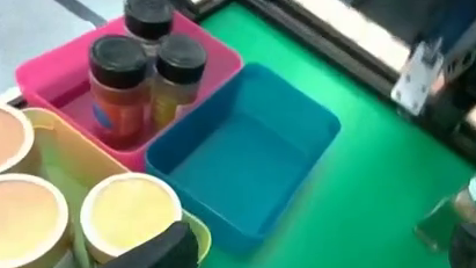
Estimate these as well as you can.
Aligning with the pink bin at (52,70). Lateral correction? Vertical correction? I need it in cm.
left by 22.5 centimetres, then up by 2.9 centimetres
Tell me how much farther the gripper must advance to line up with the pink bin at (52,70). I need it in cm.
25.1 centimetres
